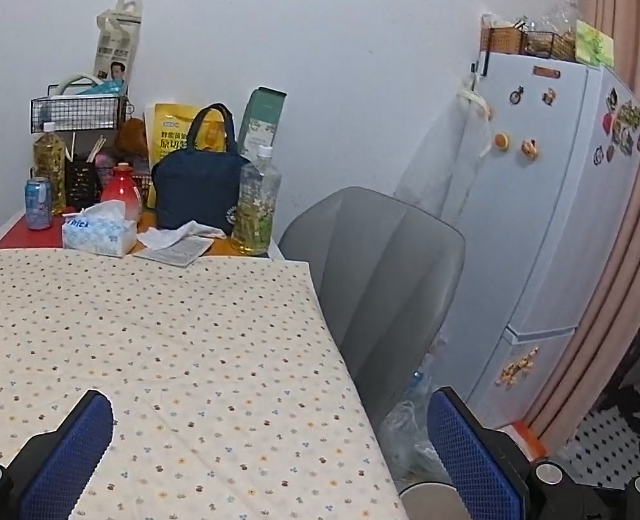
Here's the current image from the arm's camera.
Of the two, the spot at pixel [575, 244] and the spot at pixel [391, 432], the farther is the spot at pixel [391, 432].
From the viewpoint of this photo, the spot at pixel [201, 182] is 32.8 inches away.
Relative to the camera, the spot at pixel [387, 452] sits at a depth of 47.0 inches.
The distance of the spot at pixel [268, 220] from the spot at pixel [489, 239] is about 31.3 inches.
